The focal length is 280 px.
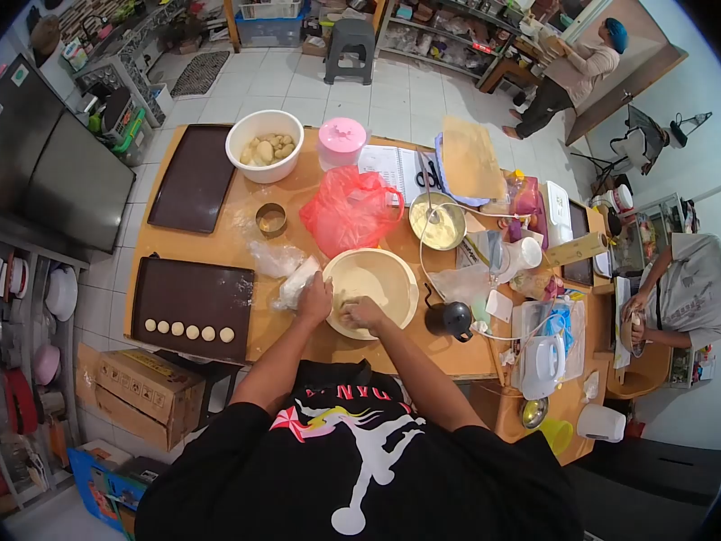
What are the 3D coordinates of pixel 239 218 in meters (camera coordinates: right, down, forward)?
(-0.333, -0.146, 0.706)

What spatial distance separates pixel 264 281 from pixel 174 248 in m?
0.29

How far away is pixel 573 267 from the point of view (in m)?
0.93

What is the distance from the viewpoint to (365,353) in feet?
2.26

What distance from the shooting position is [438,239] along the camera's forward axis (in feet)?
2.49

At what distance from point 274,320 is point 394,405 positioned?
1.415 feet

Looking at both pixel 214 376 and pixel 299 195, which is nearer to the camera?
pixel 299 195

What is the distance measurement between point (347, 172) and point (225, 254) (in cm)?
39.0

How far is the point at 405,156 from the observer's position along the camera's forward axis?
0.82 m

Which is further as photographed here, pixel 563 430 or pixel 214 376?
pixel 214 376

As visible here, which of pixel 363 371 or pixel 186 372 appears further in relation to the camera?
pixel 186 372

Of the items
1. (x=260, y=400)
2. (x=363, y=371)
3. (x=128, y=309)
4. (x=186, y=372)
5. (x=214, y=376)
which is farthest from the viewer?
(x=214, y=376)

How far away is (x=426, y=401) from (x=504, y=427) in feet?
1.78

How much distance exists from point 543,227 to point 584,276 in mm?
391

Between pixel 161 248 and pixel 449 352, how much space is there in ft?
2.89

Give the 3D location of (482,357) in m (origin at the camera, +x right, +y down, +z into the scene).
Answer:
(0.369, 0.257, 0.746)

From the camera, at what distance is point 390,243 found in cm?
78.3

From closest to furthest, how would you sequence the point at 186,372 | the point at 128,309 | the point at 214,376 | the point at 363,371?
the point at 363,371 → the point at 128,309 → the point at 186,372 → the point at 214,376

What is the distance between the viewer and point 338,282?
0.70 metres

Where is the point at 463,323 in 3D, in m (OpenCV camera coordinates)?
(0.251, 0.127, 0.635)

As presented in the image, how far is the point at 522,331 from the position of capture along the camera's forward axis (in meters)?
0.72

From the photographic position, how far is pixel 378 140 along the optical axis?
2.734 feet

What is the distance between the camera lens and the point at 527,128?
192.2 cm
